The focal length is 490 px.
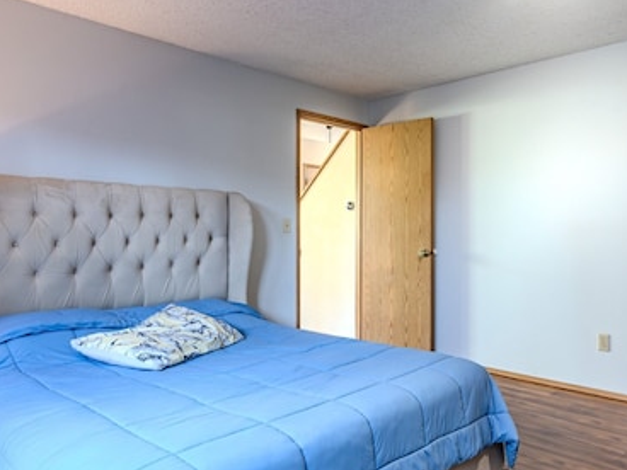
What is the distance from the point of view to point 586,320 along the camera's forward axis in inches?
127

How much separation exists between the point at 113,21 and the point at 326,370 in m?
2.36

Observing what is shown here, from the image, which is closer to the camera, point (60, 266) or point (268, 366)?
point (268, 366)

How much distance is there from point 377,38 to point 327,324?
300 centimetres

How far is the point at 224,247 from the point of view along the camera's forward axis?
342cm

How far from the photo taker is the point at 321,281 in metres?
5.26

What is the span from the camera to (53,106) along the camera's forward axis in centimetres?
287

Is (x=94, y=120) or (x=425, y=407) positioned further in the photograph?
(x=94, y=120)

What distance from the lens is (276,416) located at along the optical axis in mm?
1499

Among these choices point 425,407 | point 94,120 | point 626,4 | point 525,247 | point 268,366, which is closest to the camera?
point 425,407

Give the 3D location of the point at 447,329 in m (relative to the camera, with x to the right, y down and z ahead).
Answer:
(1.15, 0.80, 4.09)

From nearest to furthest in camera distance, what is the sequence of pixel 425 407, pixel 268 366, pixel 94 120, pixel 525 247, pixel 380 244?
pixel 425 407, pixel 268 366, pixel 94 120, pixel 525 247, pixel 380 244

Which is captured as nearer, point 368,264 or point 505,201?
point 505,201

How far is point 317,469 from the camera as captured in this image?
54.0 inches

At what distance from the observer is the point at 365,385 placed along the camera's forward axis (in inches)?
69.0

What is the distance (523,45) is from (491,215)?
1293 mm

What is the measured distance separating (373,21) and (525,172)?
1.64 metres

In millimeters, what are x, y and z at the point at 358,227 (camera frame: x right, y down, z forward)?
(451, -75, 4641)

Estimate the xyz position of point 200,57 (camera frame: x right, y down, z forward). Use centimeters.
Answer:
(-75, -122, 345)

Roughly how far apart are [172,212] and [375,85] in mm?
2059

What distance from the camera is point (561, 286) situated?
335 cm

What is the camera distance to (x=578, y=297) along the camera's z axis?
3.25m

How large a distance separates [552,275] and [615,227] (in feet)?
1.81
